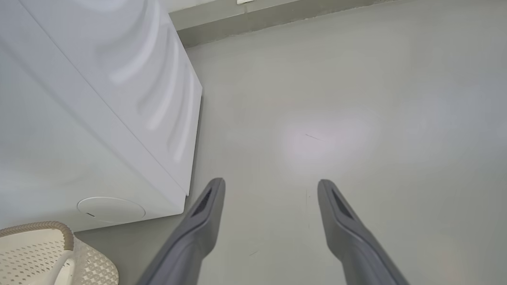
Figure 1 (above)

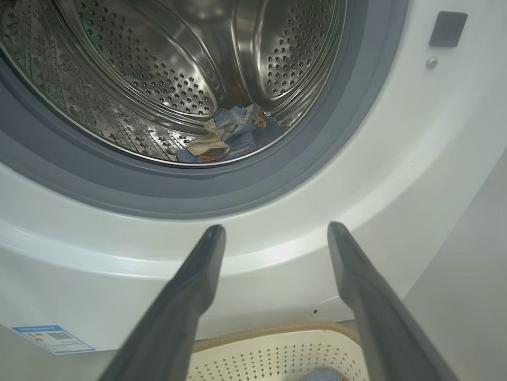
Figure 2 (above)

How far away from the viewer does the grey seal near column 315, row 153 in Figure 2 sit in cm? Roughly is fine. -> 21 cm.
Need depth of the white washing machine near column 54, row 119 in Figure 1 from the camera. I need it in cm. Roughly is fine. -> 25 cm.
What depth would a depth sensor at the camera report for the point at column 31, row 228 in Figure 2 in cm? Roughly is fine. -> 25 cm.
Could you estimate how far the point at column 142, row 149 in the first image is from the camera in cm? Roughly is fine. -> 35 cm.
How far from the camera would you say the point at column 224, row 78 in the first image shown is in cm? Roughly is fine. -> 71 cm.
